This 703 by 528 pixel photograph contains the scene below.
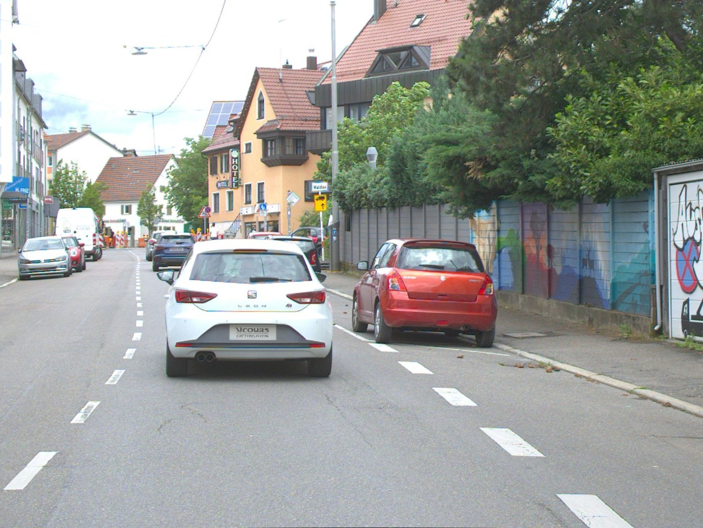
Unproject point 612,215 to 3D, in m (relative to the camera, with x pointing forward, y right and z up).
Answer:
(23.94, 4.15, 0.77)

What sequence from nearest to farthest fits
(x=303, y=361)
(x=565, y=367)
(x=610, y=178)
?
1. (x=303, y=361)
2. (x=565, y=367)
3. (x=610, y=178)

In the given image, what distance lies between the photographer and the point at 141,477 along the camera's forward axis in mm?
9566

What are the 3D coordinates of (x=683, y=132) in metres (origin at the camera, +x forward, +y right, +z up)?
(20.86, 4.61, 1.81)

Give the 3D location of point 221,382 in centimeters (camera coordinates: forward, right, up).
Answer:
(1534, -132, -120)

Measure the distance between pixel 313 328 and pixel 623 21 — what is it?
468 inches

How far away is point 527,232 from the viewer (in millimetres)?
29003

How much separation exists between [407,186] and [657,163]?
17952 millimetres

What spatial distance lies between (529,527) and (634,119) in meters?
15.0

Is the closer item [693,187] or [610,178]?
[693,187]

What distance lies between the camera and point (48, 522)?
800cm

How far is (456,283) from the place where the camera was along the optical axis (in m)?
20.9

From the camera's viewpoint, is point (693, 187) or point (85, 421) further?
point (693, 187)

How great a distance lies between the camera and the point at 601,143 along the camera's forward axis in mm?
22136

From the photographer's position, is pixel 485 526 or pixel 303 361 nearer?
pixel 485 526

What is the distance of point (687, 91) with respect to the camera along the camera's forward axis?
68.8 feet

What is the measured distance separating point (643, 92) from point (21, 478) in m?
13.7

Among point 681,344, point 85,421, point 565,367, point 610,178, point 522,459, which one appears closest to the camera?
point 522,459

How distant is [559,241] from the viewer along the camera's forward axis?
26593mm

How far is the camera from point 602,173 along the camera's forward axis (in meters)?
21.8

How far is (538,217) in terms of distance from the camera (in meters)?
28.2

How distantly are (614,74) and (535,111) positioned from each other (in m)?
2.86

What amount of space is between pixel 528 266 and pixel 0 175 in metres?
49.2
